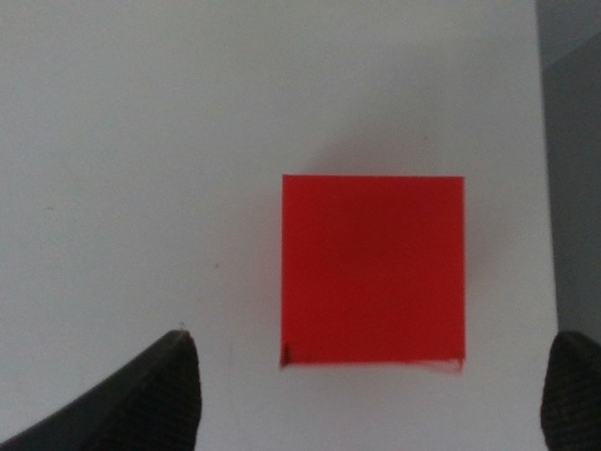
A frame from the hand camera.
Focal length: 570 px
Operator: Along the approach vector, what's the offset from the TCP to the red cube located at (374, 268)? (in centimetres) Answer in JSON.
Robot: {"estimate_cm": 4.0}
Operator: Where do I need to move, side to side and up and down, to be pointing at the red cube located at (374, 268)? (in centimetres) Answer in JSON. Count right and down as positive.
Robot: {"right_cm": 0.3, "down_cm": -0.6}
